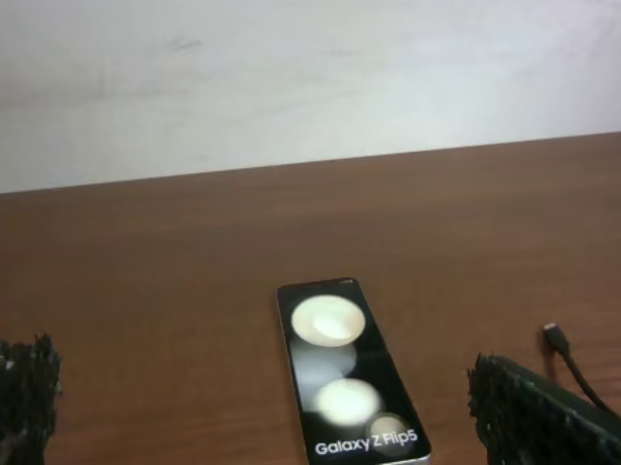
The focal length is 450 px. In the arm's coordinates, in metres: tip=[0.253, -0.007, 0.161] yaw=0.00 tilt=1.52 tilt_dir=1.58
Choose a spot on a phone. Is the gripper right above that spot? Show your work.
Phone: pixel (360, 422)
Spot straight below the gripper: below the image
Error right in the image ≈ 0.039 m
Error up in the image ≈ 0.111 m
Image right, in the arm's axes = (cos(yaw), sin(yaw)) = (cos(0.00), sin(0.00)) = (1.000, 0.000)
Image up, in the arm's axes = (-sin(yaw), cos(yaw)) = (0.000, 1.000)
Move = error right × image right + error up × image up = 0.039 × (1.000, 0.000) + 0.111 × (0.000, 1.000) = (0.039, 0.111) m
New position = tip + move = (0.253, -0.007) + (0.039, 0.111) = (0.292, 0.104) m
Distance to move = √(0.039² + 0.111²) = 0.118 m
Lined up (within 0.02 m)? 0.118 ≥ 0.02, so no
